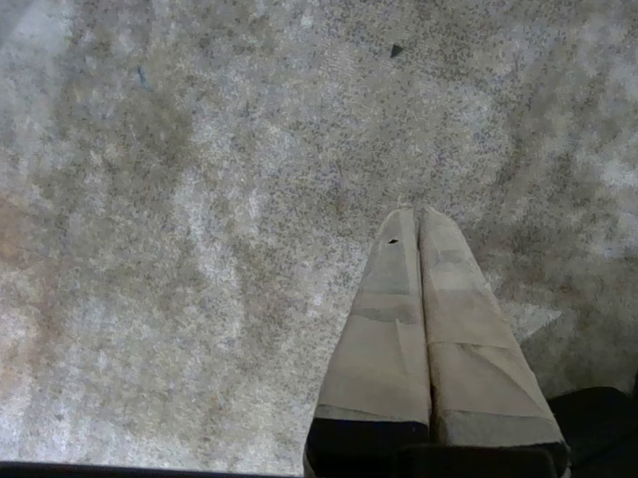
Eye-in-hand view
Work out how far the point at (296, 35) is from the point at (219, 79). (Unit: mm) No need to be exact.
Answer:
approx 87 millimetres
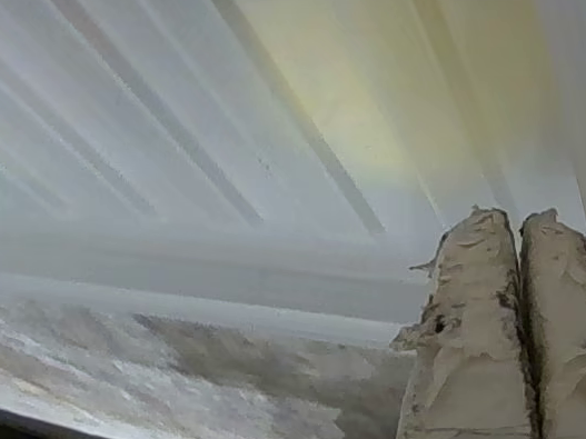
Work out how far the point at (559, 12) is from the point at (378, 271). (Unit: mm) No need to be exact.
Answer:
approx 161 millimetres
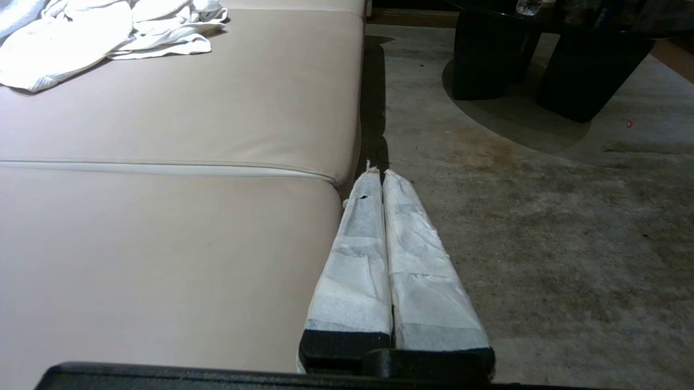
Work out how far the point at (292, 22) is from the point at (18, 54). (Unit: mm) No need to be exact.
Answer:
approx 571 millimetres
